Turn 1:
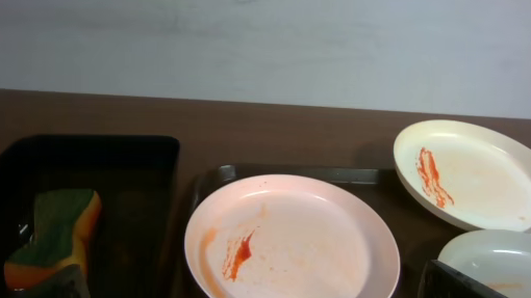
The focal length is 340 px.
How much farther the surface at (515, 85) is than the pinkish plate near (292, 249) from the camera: 28.5 cm.
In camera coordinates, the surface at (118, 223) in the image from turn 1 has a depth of 32.5 cm.
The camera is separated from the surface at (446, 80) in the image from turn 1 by 59.1 cm.
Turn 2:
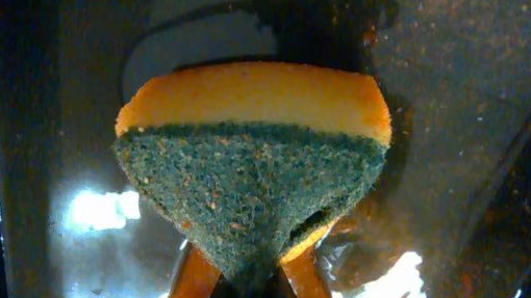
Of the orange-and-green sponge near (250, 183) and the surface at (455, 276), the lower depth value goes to the orange-and-green sponge near (250, 183).
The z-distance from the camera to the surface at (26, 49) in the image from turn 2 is 9.6 cm.
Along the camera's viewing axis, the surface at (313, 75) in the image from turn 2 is 7.8 cm out.
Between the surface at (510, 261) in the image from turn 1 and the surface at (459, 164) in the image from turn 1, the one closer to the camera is the surface at (510, 261) in the image from turn 1.
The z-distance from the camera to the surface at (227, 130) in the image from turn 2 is 6.9 cm.
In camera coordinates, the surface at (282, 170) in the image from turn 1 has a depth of 42.1 cm.
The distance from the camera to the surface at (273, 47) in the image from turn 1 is 56.2 cm.
